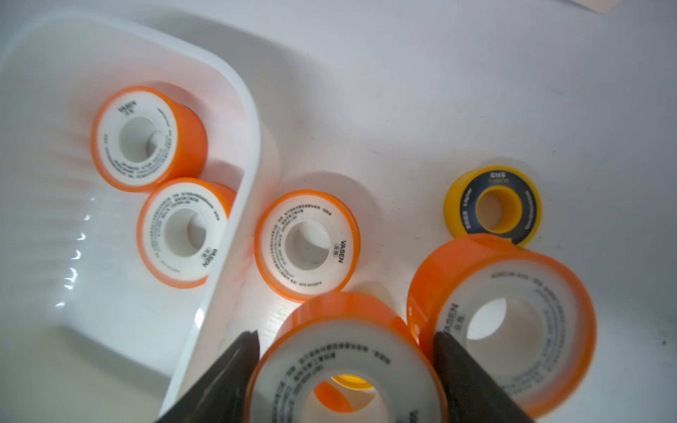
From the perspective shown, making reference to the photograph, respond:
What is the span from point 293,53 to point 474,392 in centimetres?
20.5

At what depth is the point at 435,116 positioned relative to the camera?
0.557ft

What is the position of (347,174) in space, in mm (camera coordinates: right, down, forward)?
(5, -24, 173)

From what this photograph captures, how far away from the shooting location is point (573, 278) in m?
0.082

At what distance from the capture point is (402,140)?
0.171 metres

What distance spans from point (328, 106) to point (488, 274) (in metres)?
0.144

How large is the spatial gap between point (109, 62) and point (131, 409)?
0.214m

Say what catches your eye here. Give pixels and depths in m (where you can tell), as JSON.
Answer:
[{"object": "yellow spool", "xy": [352, 380]}, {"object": "orange spool", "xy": [341, 347], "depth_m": 0.068}]

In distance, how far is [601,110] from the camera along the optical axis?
16.3 cm

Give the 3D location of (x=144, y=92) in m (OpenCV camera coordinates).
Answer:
(-0.131, -0.073, 0.157)

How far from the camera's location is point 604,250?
16.2 cm

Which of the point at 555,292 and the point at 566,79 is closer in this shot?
the point at 555,292

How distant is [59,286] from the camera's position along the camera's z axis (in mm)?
185

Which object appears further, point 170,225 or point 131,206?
point 131,206

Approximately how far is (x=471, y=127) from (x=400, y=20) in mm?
90

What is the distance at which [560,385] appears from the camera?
85 millimetres

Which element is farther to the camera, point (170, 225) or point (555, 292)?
point (170, 225)

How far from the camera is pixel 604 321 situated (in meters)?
0.161
